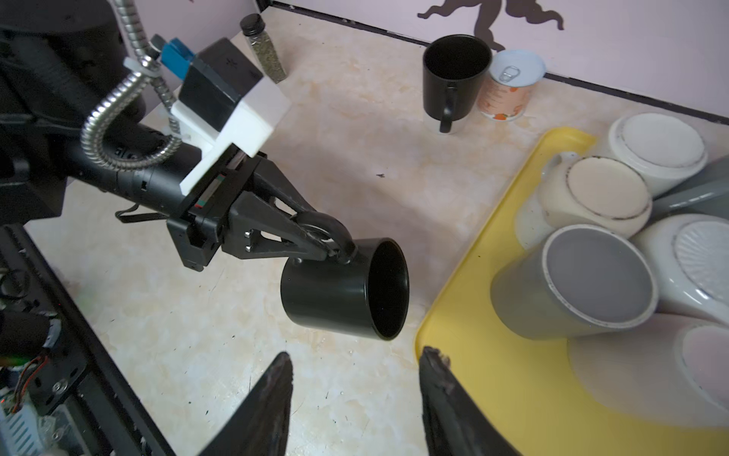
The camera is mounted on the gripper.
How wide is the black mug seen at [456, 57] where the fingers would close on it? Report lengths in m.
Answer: ~0.077 meters
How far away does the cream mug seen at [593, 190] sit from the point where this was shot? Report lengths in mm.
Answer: ~239 millimeters
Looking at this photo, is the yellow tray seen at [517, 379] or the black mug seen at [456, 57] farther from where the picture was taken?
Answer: the black mug
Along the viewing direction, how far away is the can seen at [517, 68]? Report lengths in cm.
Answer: ~36.7 centimeters
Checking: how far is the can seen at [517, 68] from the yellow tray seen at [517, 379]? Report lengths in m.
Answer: ~0.377 meters
